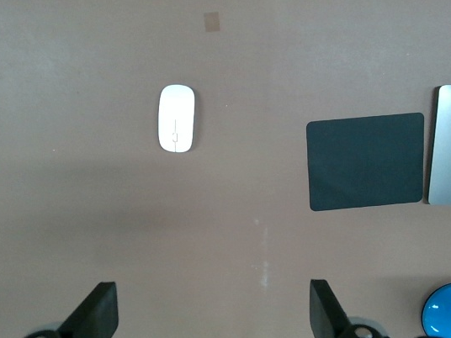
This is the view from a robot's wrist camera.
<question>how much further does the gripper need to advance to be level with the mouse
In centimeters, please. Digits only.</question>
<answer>38.6</answer>
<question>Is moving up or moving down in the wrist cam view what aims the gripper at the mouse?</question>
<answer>up</answer>
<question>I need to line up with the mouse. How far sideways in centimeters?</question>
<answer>8.5 left</answer>
